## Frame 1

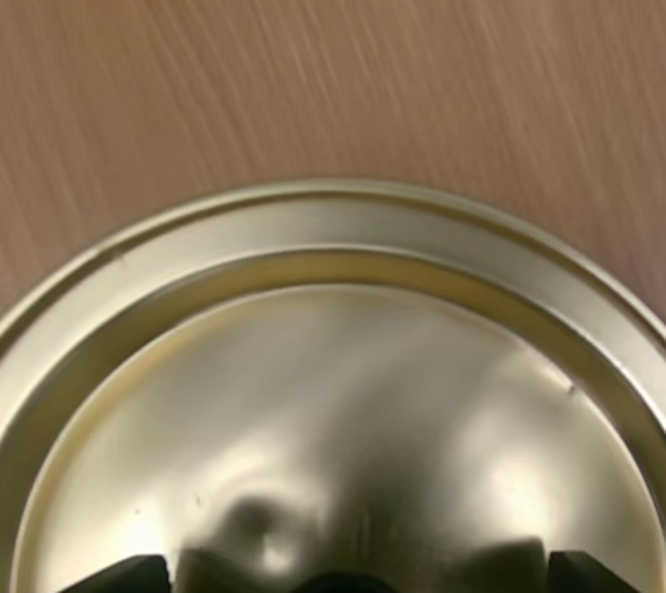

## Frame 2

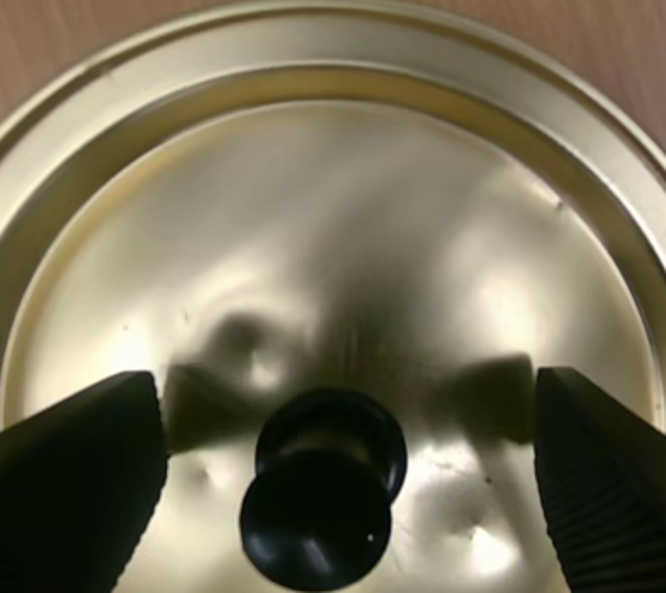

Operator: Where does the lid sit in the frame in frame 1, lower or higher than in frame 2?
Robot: lower
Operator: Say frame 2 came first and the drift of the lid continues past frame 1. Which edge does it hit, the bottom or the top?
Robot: the bottom
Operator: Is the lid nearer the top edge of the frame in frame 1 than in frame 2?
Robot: no
